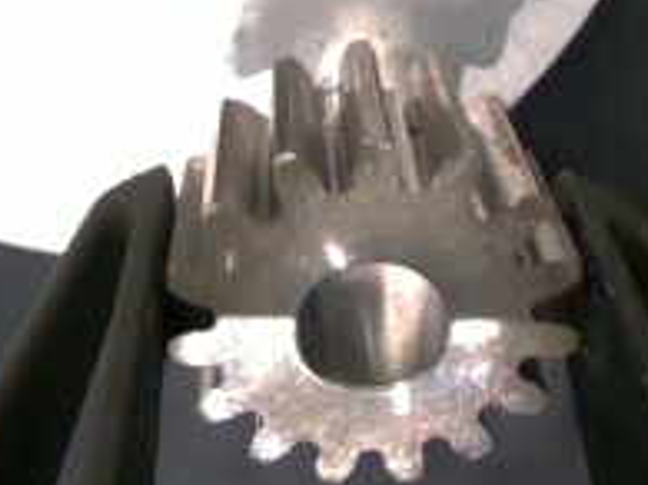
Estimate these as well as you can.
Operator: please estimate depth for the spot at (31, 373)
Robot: 0.088 metres
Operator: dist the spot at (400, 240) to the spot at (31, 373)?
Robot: 0.036 metres
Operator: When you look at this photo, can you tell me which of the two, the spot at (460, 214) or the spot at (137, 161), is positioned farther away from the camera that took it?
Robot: The spot at (137, 161)
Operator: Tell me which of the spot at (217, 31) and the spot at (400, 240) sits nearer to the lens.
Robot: The spot at (400, 240)
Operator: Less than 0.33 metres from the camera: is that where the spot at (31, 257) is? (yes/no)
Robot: Yes
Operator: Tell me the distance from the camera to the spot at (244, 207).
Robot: 0.101 metres
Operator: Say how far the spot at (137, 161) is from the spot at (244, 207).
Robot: 0.059 metres
